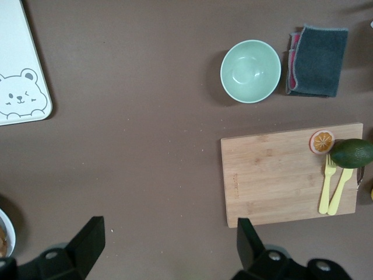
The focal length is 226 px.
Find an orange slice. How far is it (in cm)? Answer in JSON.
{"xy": [322, 141], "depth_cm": 51.4}
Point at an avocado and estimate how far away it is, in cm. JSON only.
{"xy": [352, 153], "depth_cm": 46.7}
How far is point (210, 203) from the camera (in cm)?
57.2
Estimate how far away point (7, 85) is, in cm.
48.9
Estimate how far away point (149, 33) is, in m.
0.468
